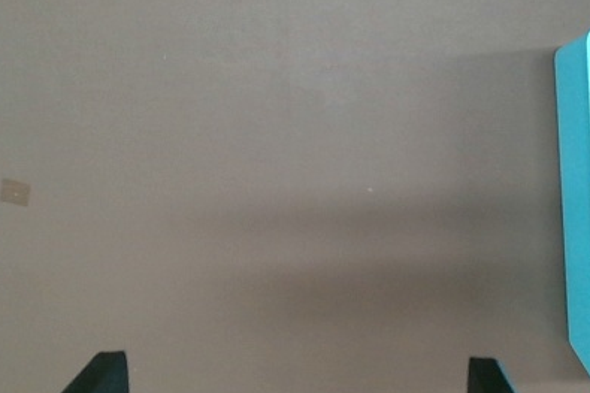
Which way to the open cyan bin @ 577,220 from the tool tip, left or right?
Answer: right
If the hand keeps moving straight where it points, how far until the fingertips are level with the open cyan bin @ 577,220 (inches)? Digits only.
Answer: 13.9
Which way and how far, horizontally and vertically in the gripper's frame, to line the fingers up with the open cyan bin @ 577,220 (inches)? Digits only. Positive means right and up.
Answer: 9.0, -1.4
